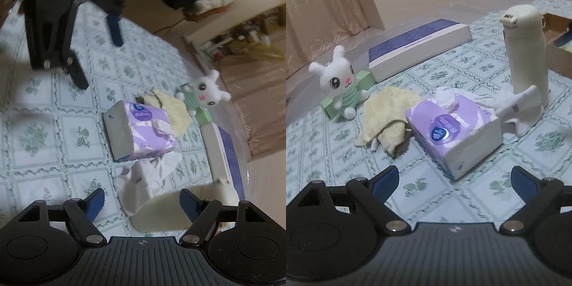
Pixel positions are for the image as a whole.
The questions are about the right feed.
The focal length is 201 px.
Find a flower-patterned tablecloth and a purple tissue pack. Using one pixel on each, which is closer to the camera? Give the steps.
Flower-patterned tablecloth: at (326, 137), depth ~ 44.6 cm
Purple tissue pack: at (454, 128), depth ~ 26.2 cm
Comparison: 26.2 < 44.6
Answer: purple tissue pack
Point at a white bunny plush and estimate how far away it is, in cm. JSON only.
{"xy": [338, 81], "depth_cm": 43.1}
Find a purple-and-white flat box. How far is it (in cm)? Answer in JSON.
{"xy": [418, 46], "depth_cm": 58.9}
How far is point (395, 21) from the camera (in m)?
1.25
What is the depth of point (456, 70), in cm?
52.0
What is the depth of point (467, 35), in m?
0.63
